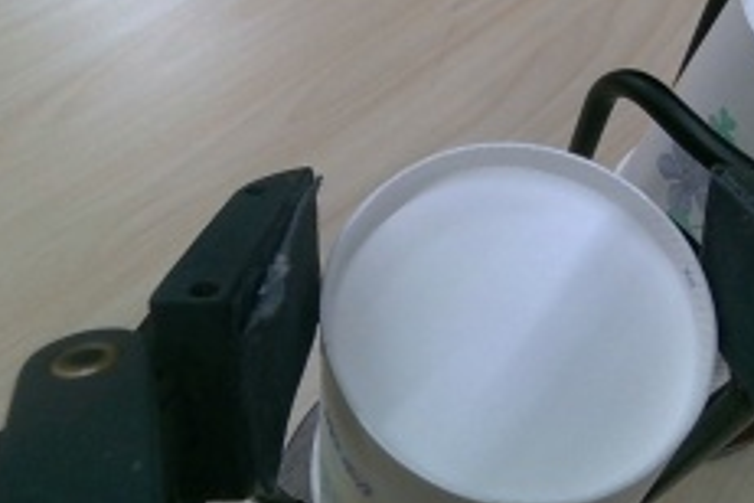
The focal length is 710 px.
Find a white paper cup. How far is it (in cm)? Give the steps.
Position in the image: (523, 341)
Opposite edges: (324, 354), (713, 354)
Apparent size = 713 - 324 = 389 px
Physical size ≈ 4.6 cm
Distance = focal length × physical size / apparent size = 710 × 4.6 / 389 = 8.4 cm
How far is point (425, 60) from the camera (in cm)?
32.2
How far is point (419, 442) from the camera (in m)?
0.076
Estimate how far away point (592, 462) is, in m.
0.076
